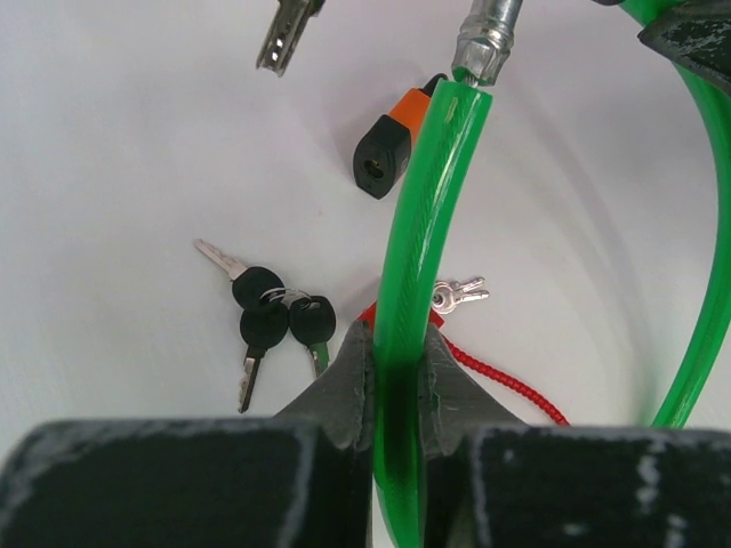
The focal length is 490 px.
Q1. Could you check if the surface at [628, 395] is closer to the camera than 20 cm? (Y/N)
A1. N

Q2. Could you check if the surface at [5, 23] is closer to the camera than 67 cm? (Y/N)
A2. Y

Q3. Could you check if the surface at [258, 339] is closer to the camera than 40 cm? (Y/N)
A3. Y

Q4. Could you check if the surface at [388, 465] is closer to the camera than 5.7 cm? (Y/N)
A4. N

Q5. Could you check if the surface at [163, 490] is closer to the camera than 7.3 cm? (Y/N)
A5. Y

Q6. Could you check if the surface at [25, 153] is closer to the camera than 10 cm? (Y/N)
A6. N

